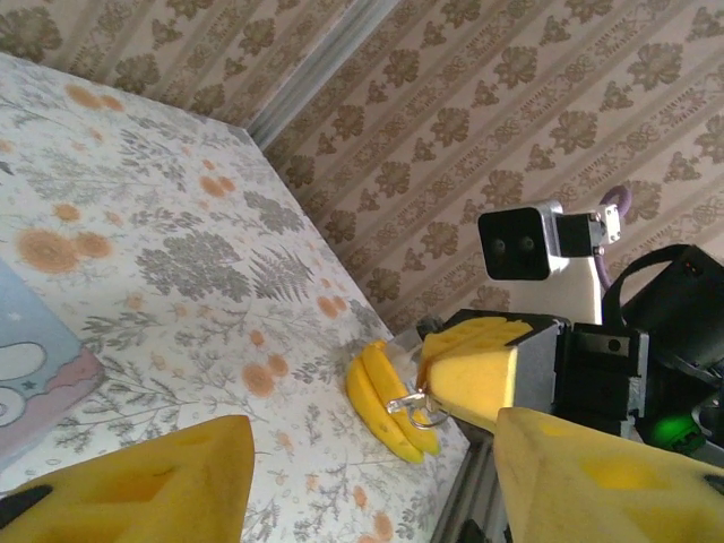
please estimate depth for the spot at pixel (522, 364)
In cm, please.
18.9 cm
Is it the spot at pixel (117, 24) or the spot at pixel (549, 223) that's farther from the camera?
the spot at pixel (117, 24)
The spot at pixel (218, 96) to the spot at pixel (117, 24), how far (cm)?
22.1 cm
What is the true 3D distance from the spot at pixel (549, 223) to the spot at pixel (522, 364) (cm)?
8.2 cm
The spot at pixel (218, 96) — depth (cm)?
76.1 cm
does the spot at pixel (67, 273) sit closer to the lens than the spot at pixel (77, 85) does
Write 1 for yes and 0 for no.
1
